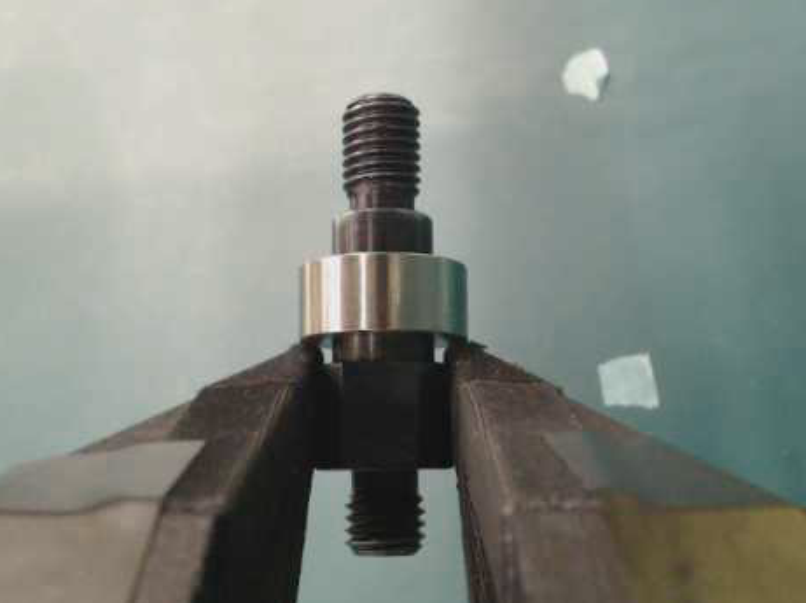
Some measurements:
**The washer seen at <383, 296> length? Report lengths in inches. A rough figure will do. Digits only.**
1

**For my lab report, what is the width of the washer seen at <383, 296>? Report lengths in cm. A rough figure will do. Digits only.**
1

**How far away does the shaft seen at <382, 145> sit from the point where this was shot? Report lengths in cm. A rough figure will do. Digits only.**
16

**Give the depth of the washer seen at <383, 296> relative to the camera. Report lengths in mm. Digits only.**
155

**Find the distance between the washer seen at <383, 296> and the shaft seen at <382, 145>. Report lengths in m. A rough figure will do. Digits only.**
0.02

